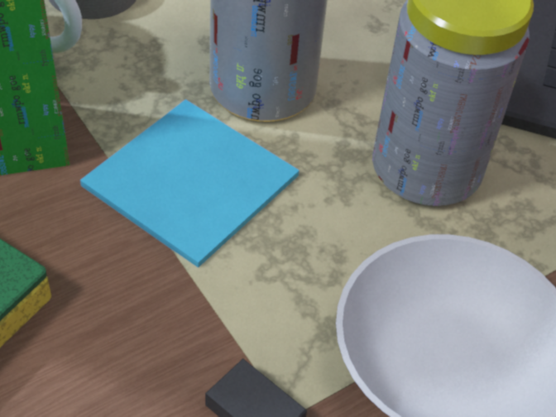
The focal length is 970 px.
What is the depth value of the tile at x=190, y=181 in cm? Roughly is fine. Digits only.
54
how far away is the tile at x=190, y=181 from pixel x=525, y=18
Answer in cm. Roughly is fine. Digits only.
20
Where along the depth axis is the bowl at x=457, y=332, counting from the camera in cm? Roughly is fine. Digits only.
49
